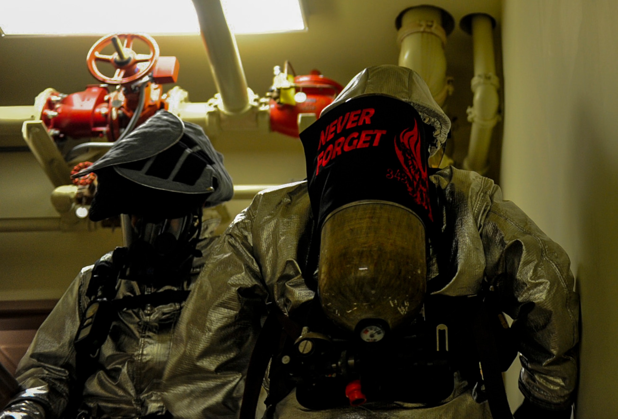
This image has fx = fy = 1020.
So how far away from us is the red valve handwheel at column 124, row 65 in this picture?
Looks like 3.35 m.

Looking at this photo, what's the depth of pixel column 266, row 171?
Approximately 3.88 m.

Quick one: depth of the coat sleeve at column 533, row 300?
The camera is 1.92 m from the coat sleeve at column 533, row 300.

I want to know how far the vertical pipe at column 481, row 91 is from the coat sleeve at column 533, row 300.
Roughly 1.45 m.

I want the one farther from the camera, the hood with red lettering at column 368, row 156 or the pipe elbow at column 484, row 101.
The pipe elbow lies farther out.

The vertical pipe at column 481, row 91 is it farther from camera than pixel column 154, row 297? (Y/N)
Y

